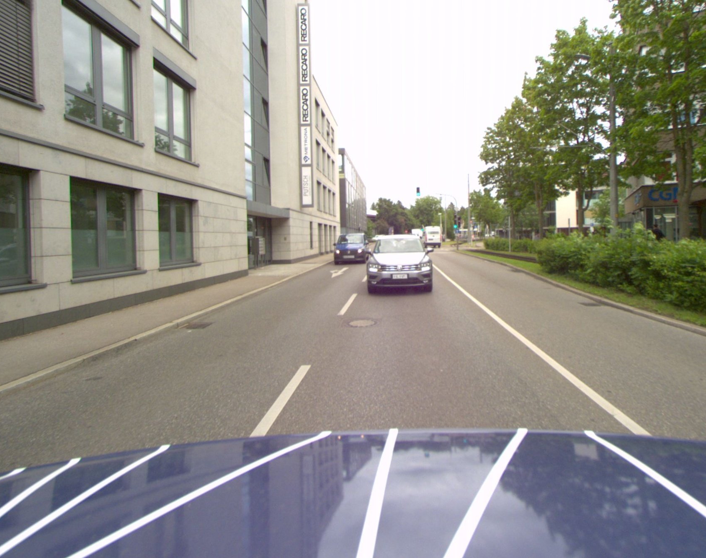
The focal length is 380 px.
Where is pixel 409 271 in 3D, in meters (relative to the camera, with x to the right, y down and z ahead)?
(1.53, -0.22, 9.96)

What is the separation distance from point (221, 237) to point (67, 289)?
21.0 ft

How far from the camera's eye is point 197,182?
12352mm

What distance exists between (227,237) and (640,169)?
17.8 meters

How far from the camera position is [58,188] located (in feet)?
24.7

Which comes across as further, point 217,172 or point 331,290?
point 217,172

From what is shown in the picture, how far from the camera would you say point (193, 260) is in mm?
12594

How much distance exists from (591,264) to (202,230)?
1161cm

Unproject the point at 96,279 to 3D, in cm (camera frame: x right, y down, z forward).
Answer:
(-536, -5, 879)

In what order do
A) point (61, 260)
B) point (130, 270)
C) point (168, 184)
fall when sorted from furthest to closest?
1. point (168, 184)
2. point (130, 270)
3. point (61, 260)

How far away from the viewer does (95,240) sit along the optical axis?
874 cm

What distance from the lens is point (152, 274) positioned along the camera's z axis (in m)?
10.3

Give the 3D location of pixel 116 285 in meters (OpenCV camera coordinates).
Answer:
(-5.12, 0.08, 9.10)

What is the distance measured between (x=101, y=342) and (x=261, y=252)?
12.9 meters

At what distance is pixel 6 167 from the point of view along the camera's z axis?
659cm

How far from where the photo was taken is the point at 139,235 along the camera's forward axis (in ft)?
32.3

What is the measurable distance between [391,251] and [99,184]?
797 centimetres

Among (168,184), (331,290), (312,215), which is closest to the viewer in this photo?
(168,184)

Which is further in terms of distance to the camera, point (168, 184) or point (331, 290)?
point (331, 290)

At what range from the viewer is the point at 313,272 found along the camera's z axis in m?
19.2

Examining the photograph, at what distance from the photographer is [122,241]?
977cm

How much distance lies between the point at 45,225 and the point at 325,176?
28140mm

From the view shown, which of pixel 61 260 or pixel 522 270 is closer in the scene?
pixel 61 260
